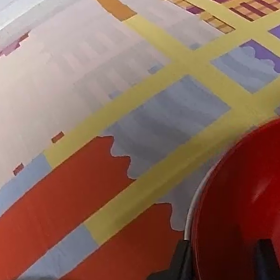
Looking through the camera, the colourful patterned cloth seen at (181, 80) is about 26.7 cm away.
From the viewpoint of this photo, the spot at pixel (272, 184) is 13.6 cm away.
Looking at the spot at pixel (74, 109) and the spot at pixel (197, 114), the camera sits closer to the spot at pixel (197, 114).
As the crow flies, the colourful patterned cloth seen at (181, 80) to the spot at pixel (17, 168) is 17.5 cm.
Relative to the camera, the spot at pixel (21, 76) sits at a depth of 32.9 cm.
